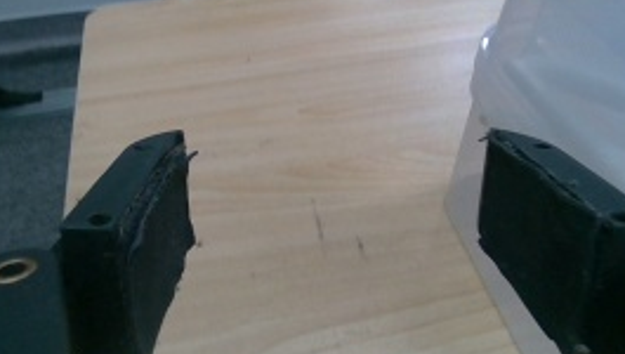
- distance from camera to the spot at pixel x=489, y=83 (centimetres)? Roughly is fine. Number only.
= 24
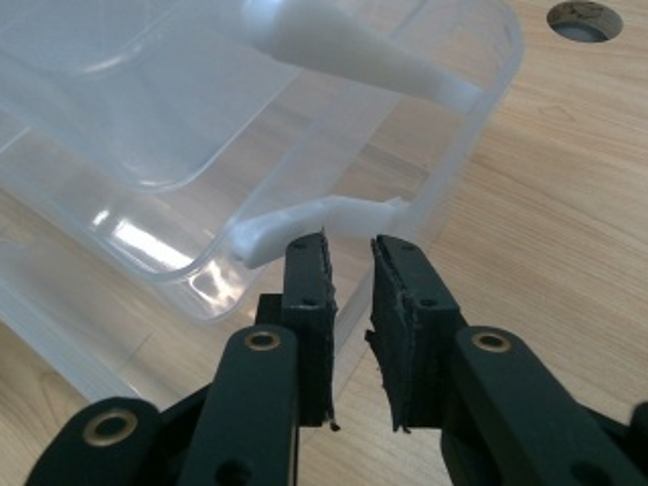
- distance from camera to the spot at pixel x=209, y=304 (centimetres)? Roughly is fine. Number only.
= 22
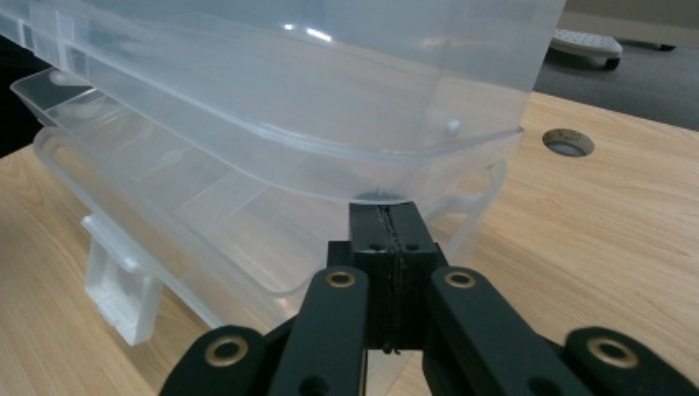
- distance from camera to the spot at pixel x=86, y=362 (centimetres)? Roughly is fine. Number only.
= 25
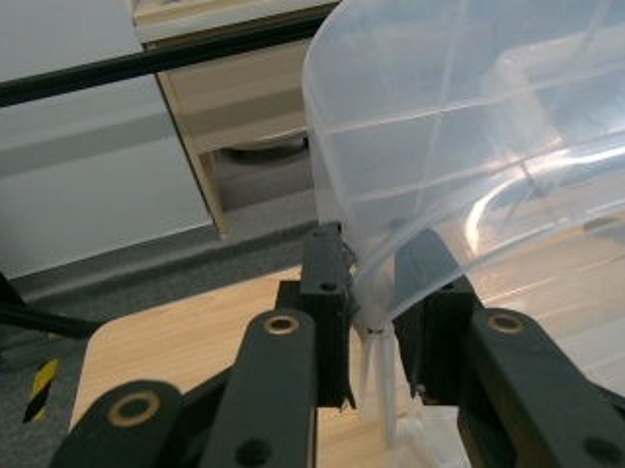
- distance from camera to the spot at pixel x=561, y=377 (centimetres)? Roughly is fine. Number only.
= 6
